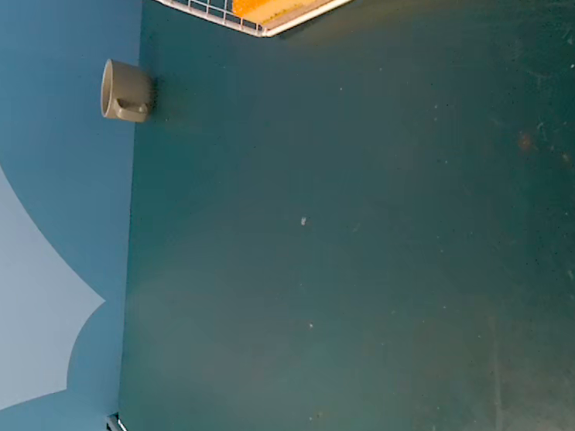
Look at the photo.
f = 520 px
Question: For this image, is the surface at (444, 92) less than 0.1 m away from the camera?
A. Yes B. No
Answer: B

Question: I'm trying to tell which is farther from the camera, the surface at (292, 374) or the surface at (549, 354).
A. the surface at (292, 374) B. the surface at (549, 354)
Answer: A

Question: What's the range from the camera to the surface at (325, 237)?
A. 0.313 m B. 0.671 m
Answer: A

